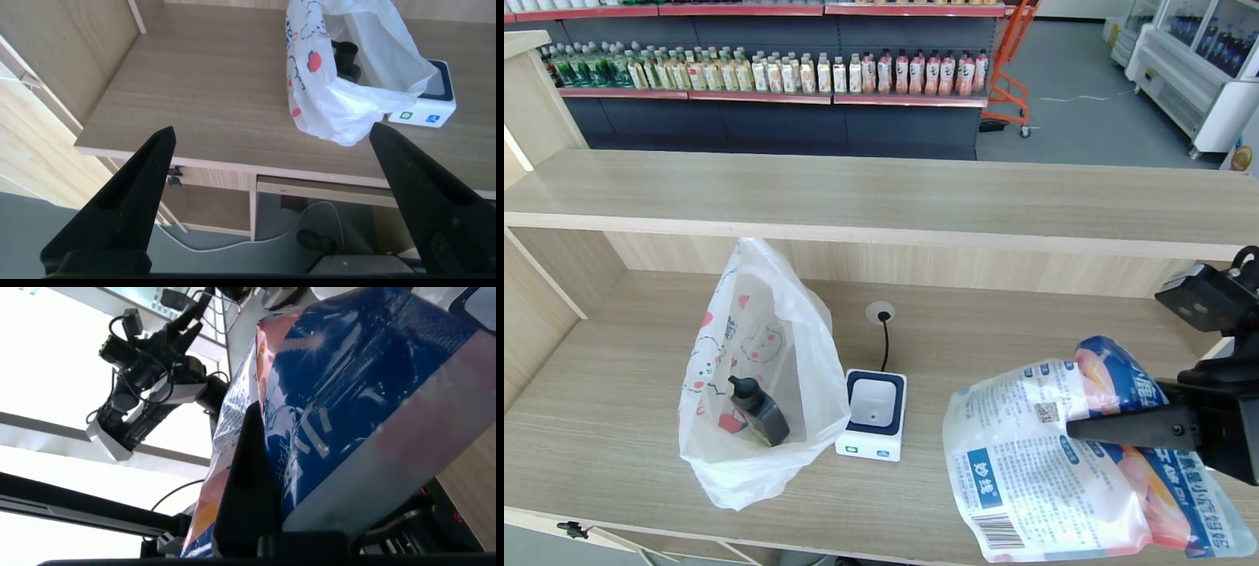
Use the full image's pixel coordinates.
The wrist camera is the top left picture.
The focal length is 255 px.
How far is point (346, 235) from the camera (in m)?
1.033
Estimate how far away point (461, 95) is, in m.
0.517
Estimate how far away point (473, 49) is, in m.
0.600
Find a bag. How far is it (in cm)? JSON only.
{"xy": [334, 70], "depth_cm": 31.6}
